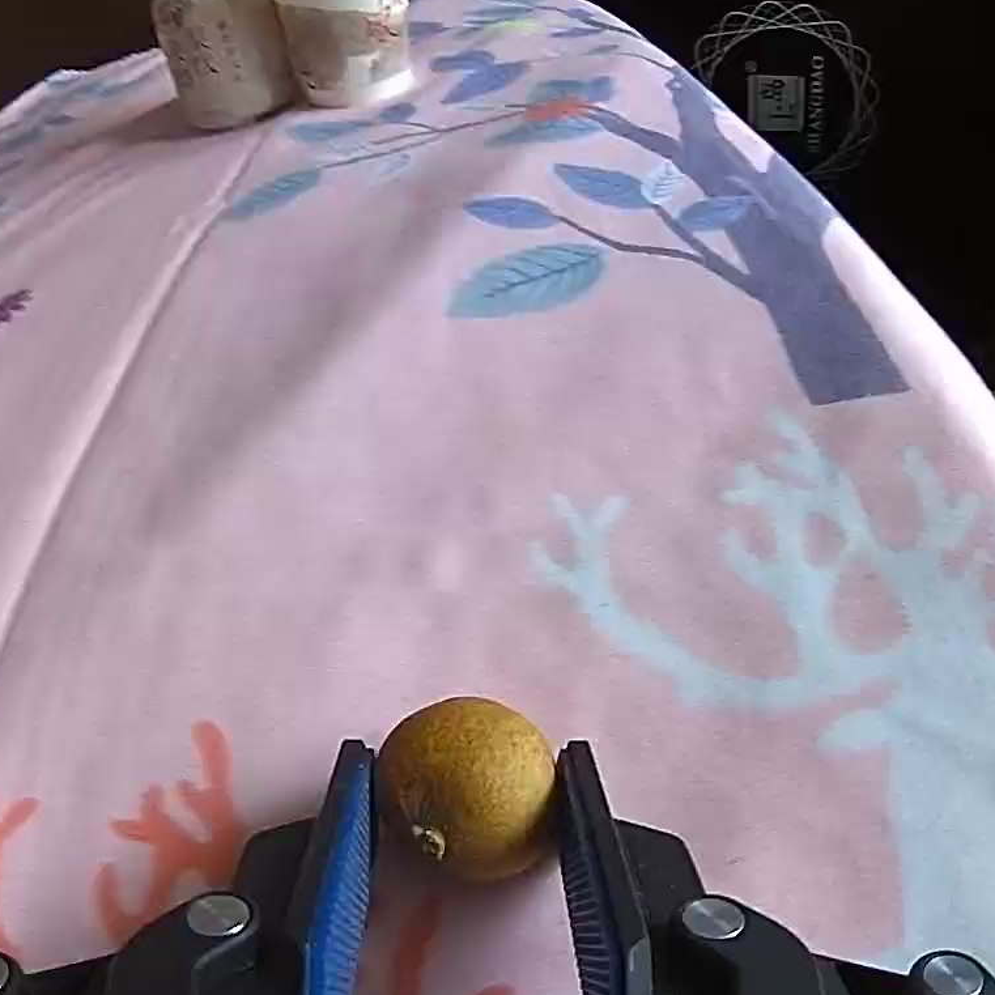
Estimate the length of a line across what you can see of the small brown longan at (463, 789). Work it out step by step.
Actual size ~ 2.6 cm
Endpoints: (447, 871), (483, 698)
Size in the image = sqrt((483 - 447)**2 + (871 - 698)**2) = 177 px
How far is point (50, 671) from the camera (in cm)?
15.4
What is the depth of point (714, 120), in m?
0.254
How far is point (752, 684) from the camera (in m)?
0.129
